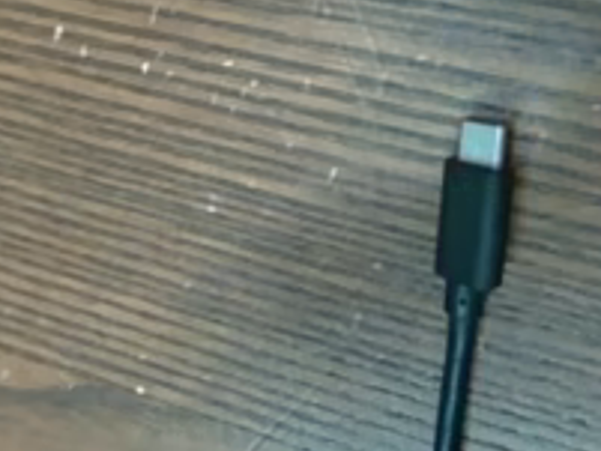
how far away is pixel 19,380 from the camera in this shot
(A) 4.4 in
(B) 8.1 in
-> (B)
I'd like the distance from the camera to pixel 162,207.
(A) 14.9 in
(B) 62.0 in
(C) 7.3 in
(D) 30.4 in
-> (C)
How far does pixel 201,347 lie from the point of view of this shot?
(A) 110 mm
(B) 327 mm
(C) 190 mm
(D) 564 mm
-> (C)
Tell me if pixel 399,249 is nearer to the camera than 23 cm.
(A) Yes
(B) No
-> (A)
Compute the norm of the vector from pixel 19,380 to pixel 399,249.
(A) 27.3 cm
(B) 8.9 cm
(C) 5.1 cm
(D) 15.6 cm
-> (B)
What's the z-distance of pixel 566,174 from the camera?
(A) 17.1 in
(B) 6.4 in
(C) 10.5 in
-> (B)
